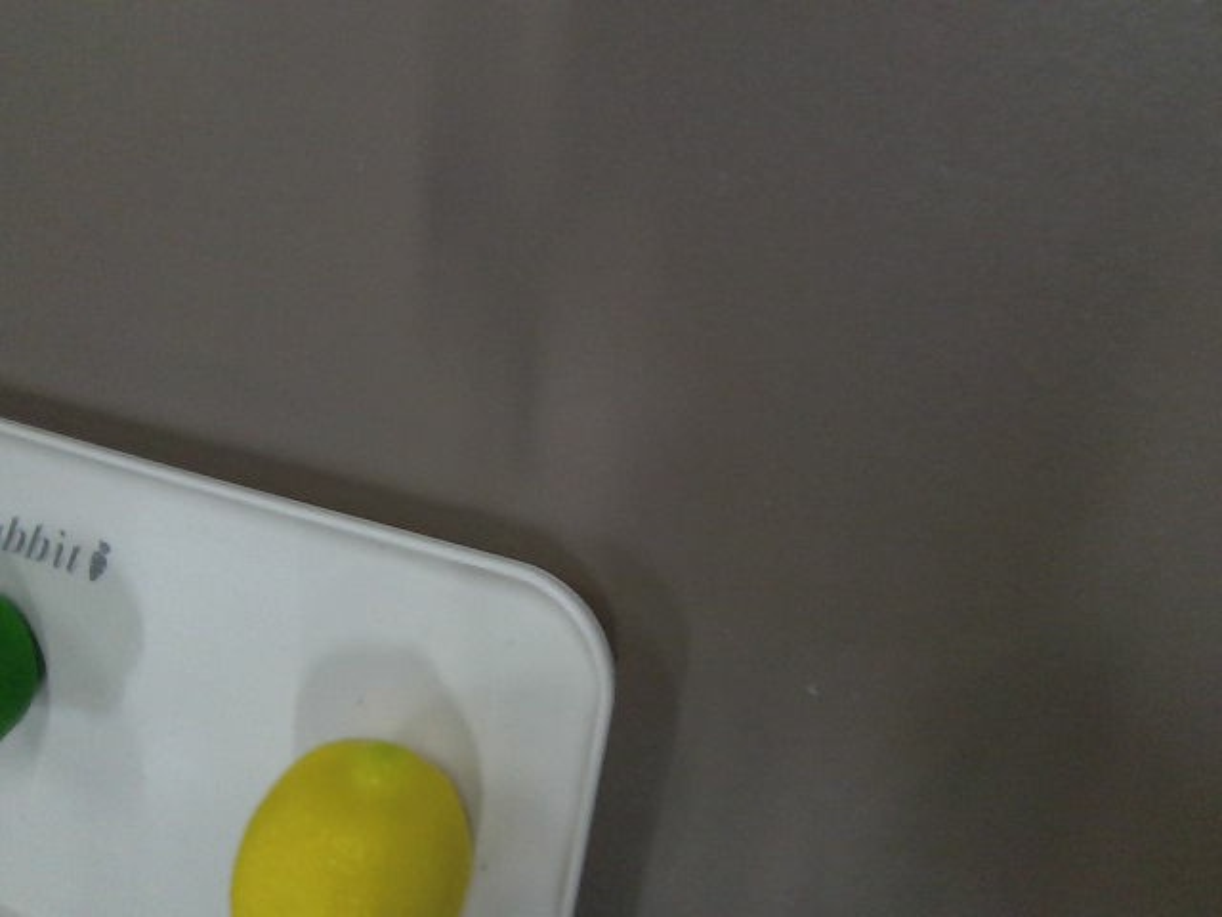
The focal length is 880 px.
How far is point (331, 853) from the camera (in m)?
0.226
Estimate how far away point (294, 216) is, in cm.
26.7
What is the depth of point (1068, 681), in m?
0.219
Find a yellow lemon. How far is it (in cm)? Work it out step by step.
Pixel: (358, 835)
Edge pixels: (247, 828), (468, 828)
Apparent span = 468 - 247 = 221 px
True span ≈ 6.0 cm
Distance from the camera = focal length · true span / apparent span = 880 · 6.0 / 221 = 23.9 cm
